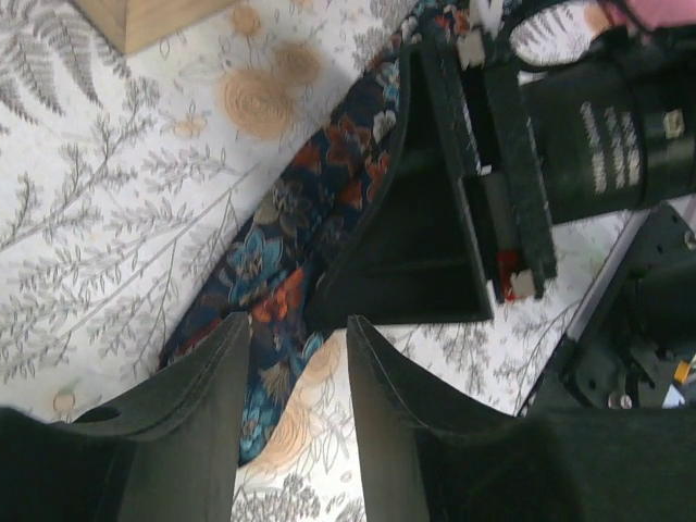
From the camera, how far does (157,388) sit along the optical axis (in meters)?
0.084

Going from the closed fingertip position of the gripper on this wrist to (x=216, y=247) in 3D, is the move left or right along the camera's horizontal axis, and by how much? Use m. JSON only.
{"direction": "left", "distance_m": 0.050}

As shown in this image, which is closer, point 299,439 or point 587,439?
point 587,439

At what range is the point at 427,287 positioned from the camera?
184 millimetres

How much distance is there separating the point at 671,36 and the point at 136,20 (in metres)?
0.217

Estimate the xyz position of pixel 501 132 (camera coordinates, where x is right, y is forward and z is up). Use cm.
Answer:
(4.9, 15.5, 4.1)

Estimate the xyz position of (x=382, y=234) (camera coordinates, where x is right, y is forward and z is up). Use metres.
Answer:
(0.013, 0.187, 0.010)

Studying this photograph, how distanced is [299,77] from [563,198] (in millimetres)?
176

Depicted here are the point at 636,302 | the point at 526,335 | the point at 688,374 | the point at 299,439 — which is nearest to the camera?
the point at 299,439

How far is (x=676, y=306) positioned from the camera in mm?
312

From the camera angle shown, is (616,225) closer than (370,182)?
No

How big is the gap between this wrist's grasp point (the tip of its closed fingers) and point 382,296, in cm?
5.4

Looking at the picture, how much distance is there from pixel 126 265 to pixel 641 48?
21.5 cm

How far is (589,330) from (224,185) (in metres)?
0.255

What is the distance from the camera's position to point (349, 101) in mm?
278

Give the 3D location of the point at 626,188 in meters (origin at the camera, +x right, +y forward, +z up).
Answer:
(0.093, 0.165, 0.024)

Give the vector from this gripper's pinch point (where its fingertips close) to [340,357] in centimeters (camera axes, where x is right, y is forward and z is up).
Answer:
(1.1, 9.3, -2.9)

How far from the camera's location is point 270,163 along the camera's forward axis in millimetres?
254

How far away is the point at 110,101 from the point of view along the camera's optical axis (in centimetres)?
22.2

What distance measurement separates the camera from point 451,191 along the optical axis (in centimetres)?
17.3

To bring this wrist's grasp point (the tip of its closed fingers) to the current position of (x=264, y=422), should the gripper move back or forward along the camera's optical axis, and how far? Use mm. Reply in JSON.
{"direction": "forward", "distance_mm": 40}

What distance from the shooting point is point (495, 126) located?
0.155 metres

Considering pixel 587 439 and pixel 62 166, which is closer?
pixel 587 439

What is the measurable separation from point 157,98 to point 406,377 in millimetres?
208

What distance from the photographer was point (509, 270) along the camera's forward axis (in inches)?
6.81

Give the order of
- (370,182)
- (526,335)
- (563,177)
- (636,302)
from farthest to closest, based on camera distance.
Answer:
(636,302)
(526,335)
(370,182)
(563,177)

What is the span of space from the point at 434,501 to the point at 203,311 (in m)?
0.167
